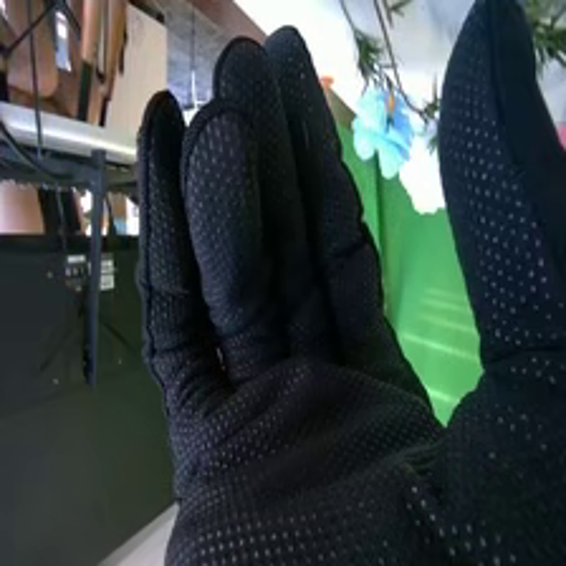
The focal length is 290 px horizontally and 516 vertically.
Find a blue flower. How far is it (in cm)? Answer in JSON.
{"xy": [382, 127], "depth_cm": 21.1}
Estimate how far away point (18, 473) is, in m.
0.470
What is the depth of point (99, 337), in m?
0.548
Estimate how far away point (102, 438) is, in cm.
55.9
